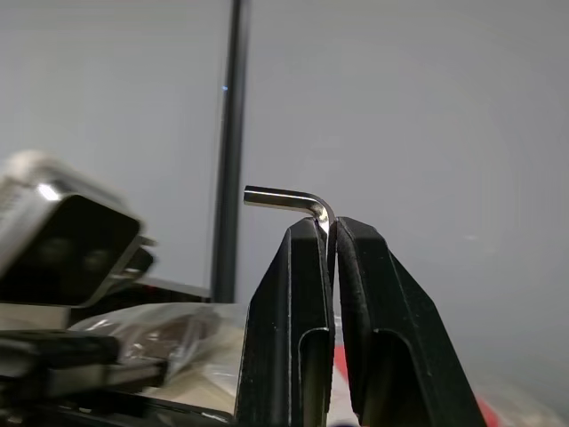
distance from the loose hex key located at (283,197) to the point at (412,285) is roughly 2 in
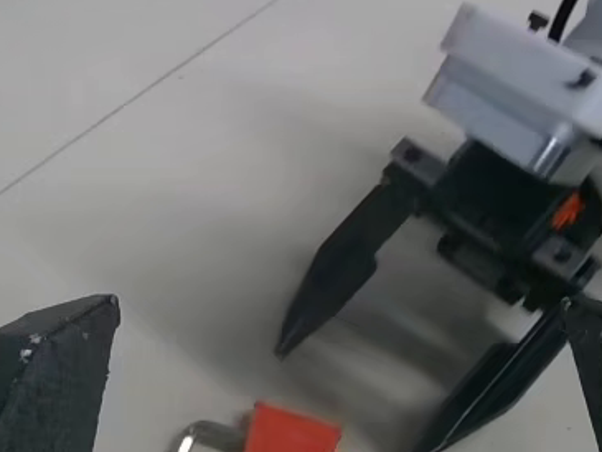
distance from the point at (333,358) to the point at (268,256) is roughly 2 in
